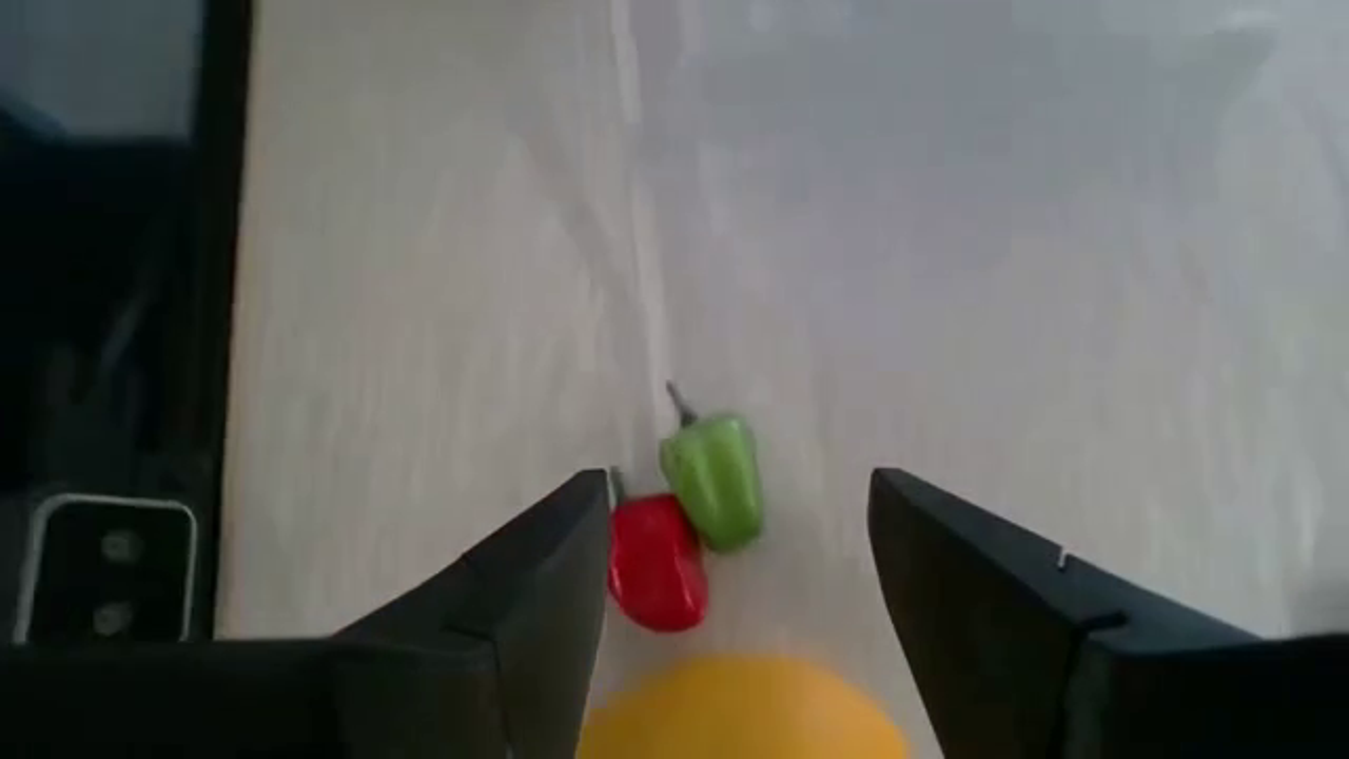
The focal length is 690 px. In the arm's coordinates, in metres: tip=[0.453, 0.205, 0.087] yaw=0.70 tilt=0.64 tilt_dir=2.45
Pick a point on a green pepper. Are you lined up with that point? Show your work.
Green pepper: at (717, 475)
Spot straight below the gripper: (765, 527)
Offset right in the picture ≈ -0.011 m
Offset up in the picture ≈ 0.012 m
Picture right, in the arm's axes = (cos(yaw), sin(yaw)) = (cos(0.70), sin(0.70)) = (0.765, 0.644)
Picture up, in the arm's axes = (-sin(yaw), cos(yaw)) = (-0.644, 0.765)
Move = offset right · picture right + offset up · picture up = -0.011 · (0.765, 0.644) + 0.012 · (-0.644, 0.765) = (-0.016, 0.002) m
Goal = tip + move = (0.453, 0.205) + (-0.016, 0.002) = (0.437, 0.207) m
Length of the move = √((-0.016)² + 0.002²) = 0.016 m
Lined up (within 0.02 m)? 0.016 < 0.02, so yes
